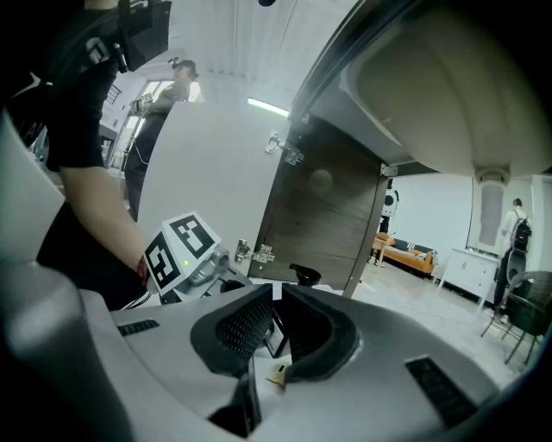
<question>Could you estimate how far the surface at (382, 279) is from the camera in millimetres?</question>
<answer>Depth: 1279 millimeters.</answer>
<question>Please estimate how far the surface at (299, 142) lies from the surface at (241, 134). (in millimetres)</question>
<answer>Roughly 161 millimeters.</answer>
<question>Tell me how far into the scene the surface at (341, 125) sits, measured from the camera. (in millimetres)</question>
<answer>Depth: 339 millimeters.</answer>
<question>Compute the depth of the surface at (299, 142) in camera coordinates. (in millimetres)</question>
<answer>It's about 336 millimeters away.</answer>
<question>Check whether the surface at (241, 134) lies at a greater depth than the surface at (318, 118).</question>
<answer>No</answer>
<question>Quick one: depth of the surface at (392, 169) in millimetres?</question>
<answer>402 millimeters from the camera.</answer>
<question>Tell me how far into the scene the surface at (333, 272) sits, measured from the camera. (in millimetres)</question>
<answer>Roughly 428 millimeters from the viewpoint.</answer>
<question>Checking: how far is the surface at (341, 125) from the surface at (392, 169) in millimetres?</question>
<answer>The distance is about 283 millimeters.</answer>
